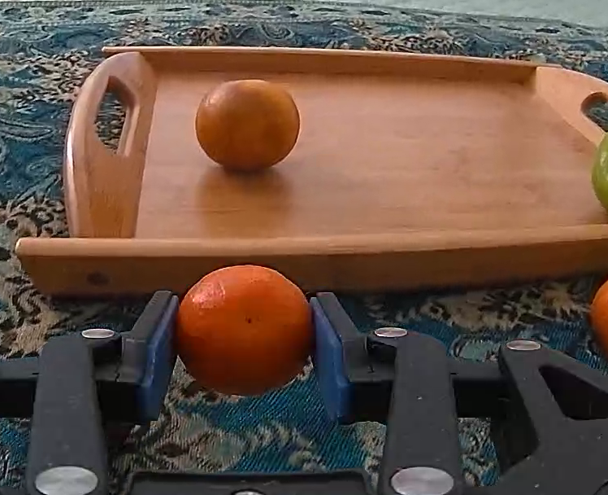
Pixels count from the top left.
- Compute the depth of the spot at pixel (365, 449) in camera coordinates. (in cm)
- 18.6 centimeters
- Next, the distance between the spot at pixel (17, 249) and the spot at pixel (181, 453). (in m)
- 0.101 meters
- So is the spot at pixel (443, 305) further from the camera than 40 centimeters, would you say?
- nope
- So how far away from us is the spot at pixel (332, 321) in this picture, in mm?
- 125 millimeters
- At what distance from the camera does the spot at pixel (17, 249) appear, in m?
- 0.214 meters
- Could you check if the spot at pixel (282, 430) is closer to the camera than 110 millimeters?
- nope
